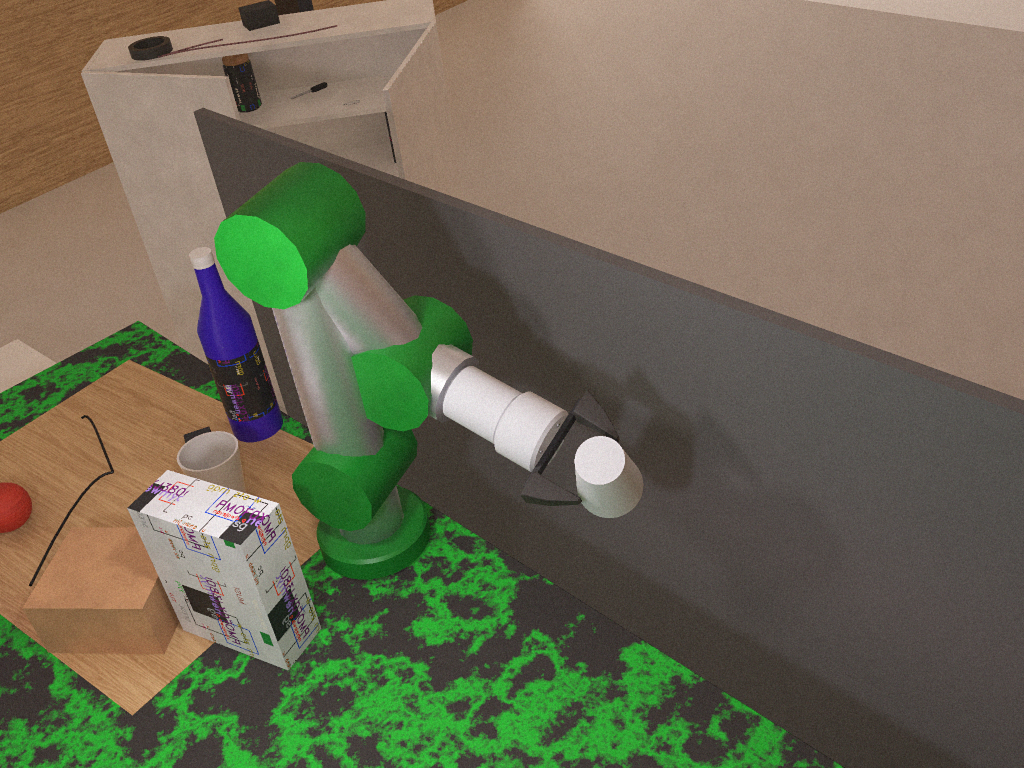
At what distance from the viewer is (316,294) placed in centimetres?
107.8

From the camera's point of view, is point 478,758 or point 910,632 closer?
point 478,758

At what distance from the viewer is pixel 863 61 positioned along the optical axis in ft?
14.982

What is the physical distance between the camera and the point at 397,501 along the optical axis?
1296 mm

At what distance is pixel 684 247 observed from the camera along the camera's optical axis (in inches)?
136.43

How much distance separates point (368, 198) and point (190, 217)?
4.249 ft

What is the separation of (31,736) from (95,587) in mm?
172

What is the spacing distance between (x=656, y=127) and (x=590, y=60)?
34.74 inches

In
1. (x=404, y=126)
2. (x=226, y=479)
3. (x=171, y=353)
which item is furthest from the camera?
(x=404, y=126)

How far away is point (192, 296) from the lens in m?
2.856

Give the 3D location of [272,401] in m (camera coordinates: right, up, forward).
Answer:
(-0.353, -0.026, 1.529)

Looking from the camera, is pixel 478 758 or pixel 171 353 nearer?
pixel 478 758

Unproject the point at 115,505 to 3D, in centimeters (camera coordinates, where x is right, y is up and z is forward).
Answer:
(-55.7, -17.1, 145.9)

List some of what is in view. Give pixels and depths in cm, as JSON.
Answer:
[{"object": "cup", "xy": [607, 478], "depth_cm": 105.2}]

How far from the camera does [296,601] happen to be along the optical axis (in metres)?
1.178

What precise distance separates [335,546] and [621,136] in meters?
3.242

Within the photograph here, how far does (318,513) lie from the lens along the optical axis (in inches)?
49.46

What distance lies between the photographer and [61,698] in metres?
1.197
